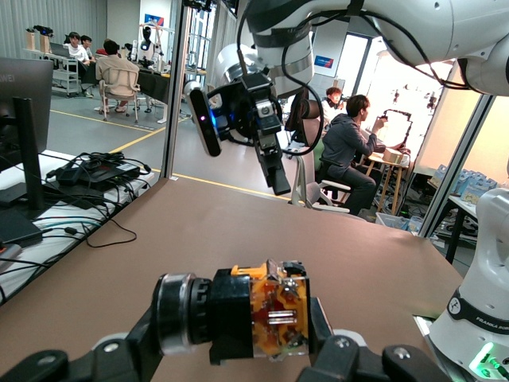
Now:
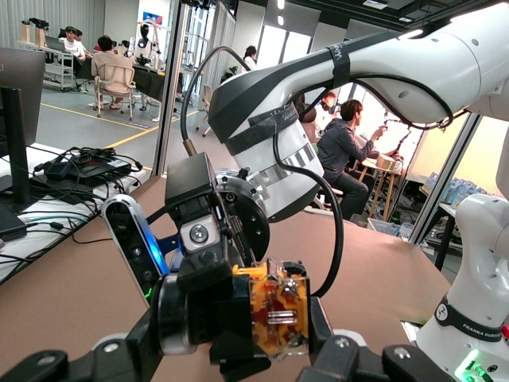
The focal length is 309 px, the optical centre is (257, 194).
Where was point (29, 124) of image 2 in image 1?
[41, 132]
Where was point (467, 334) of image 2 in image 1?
[480, 327]
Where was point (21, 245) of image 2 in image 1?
[37, 251]
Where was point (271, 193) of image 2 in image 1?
moved
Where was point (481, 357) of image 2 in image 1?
[496, 350]
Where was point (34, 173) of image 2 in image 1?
[47, 179]
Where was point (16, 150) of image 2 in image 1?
[29, 157]
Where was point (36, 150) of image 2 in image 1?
[47, 157]
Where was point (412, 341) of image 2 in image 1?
[425, 335]
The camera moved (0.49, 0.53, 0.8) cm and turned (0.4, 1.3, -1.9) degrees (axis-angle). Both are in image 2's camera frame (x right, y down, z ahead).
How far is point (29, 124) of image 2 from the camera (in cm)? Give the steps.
Same point in image 1: (41, 132)
Lens distortion: small
With the camera's turn undone = (41, 132) rotated by (-0.4, -1.3, 1.9) degrees = (33, 126)
Disparity in x = 33 − 29 = 4 px, too small to triangulate
Depth ≈ 103.3 cm
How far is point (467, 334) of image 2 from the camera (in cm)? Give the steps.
Same point in image 1: (480, 327)
Lens distortion: small
With the camera's turn undone = (480, 327) rotated by (-0.4, -1.3, 1.9) degrees = (466, 335)
Disparity in x = 466 − 467 = -1 px, too small to triangulate
Depth ≈ 66.4 cm
